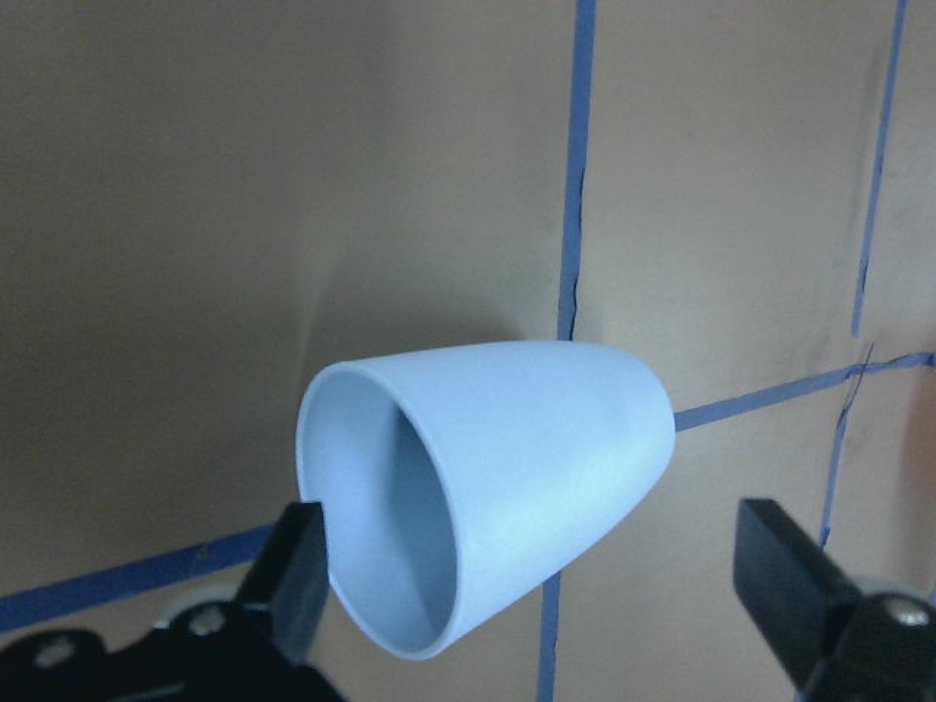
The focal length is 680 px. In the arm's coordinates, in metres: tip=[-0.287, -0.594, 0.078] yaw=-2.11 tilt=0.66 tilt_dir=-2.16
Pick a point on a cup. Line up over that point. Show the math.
Cup: pixel (465, 468)
Going straight down, the gripper lands at: (515, 506)
Offset right in the image: about -0.012 m
Offset up in the image: about 0.012 m
Image right, in the arm's axes = (cos(yaw), sin(yaw)) = (cos(-2.11), sin(-2.11)) = (-0.513, -0.858)
Image up, in the arm's axes = (-sin(yaw), cos(yaw)) = (0.858, -0.513)
Move = offset right * image right + offset up * image up = -0.012 * (-0.513, -0.858) + 0.012 * (0.858, -0.513) = (0.016, 0.004) m
Goal = tip + move = (-0.287, -0.594) + (0.016, 0.004) = (-0.271, -0.590) m
Length of the move = sqrt(0.016^2 + 0.004^2) = 0.016 m
Already lined up (within 0.02 m)? 0.016 < 0.02, so yes
